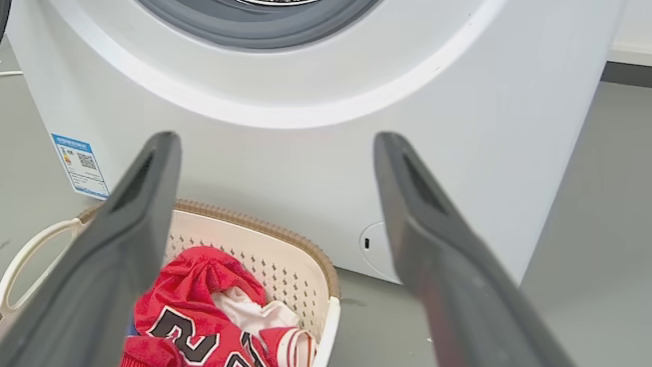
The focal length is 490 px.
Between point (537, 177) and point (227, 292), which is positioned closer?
point (537, 177)

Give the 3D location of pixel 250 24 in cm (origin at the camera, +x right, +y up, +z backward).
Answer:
(-7.2, 15.1, -44.8)

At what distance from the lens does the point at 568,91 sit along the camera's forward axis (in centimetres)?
38.5

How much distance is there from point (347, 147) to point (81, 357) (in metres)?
0.43

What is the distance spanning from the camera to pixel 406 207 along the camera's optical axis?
91 mm

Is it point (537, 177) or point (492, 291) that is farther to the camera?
point (537, 177)

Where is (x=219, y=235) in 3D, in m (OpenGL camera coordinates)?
(-0.120, -0.057, -0.548)

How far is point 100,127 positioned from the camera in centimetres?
58.7

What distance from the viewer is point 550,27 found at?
0.35 meters

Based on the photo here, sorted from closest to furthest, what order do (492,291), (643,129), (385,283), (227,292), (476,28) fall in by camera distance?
(492,291) → (476,28) → (227,292) → (385,283) → (643,129)

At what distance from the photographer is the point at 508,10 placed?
35.5 centimetres

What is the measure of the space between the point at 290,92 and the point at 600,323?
448 millimetres

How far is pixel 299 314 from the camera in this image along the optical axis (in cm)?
56.7

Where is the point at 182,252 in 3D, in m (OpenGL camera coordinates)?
(-0.169, -0.080, -0.574)

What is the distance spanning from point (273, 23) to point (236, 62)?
6.2 cm

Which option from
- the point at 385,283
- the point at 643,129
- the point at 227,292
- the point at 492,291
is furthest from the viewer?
the point at 643,129

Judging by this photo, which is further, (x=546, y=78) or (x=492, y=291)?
(x=546, y=78)

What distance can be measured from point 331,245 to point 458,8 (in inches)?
12.50

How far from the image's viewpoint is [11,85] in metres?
1.00

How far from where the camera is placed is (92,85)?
540mm

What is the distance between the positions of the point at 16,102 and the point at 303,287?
0.81 meters

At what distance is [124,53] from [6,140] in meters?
0.53

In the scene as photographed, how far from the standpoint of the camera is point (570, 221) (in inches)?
28.69
